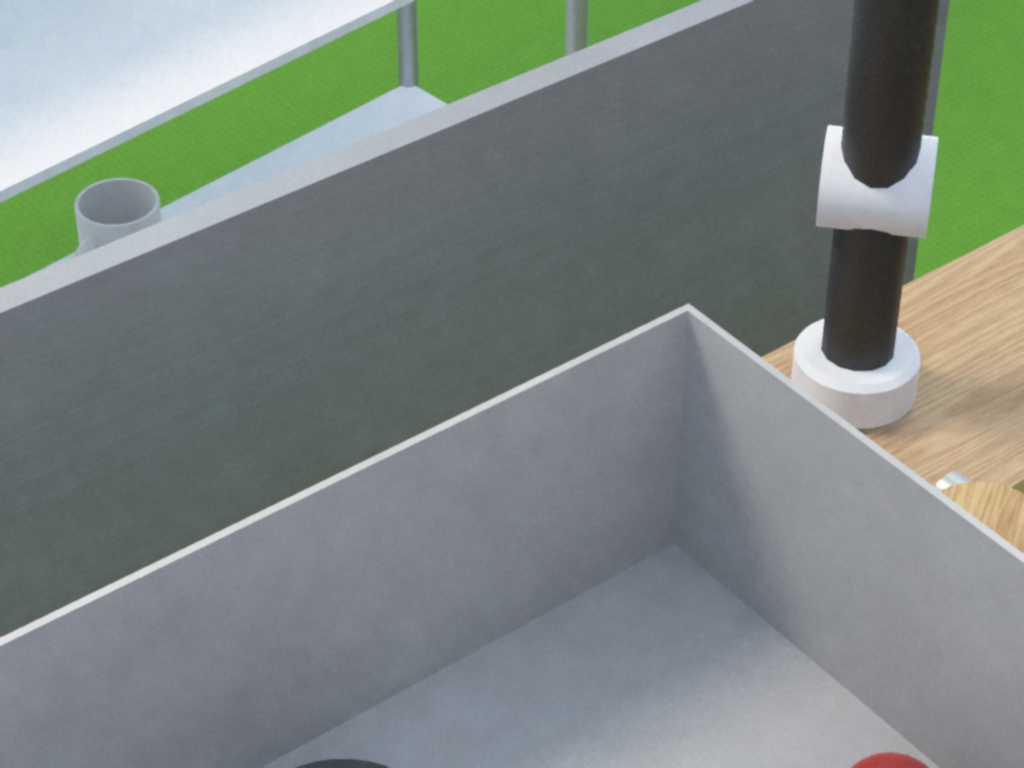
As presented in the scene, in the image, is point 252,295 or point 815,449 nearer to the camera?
point 815,449

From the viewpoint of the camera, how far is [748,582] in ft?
4.549

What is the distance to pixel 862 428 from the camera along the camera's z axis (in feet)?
4.971

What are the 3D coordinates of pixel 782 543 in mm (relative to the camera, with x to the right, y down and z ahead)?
(143, 84, 1343)

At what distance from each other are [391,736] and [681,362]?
0.249m

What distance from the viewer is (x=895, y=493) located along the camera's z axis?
124.3cm

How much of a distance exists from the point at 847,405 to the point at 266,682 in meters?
0.421

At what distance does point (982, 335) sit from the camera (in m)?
1.591

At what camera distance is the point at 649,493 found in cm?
139.4

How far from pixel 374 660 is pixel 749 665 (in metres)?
0.204

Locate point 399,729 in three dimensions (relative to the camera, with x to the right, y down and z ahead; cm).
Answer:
(-5.9, 18.0, 132.5)

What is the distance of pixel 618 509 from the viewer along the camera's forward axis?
1.384 meters

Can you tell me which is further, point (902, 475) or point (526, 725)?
point (526, 725)

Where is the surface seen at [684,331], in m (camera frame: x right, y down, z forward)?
(0.091, -0.028, 1.337)

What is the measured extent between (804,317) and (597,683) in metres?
0.568

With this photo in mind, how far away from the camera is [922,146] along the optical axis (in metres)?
1.425

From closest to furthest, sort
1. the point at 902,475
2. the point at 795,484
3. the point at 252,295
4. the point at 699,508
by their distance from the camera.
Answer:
the point at 902,475 → the point at 795,484 → the point at 699,508 → the point at 252,295

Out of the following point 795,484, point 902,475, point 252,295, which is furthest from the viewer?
point 252,295

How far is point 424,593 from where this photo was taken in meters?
1.314

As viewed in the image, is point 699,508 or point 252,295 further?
point 252,295

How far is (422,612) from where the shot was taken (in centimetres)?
132.2

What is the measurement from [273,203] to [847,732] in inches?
17.51

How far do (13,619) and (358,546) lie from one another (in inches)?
13.16
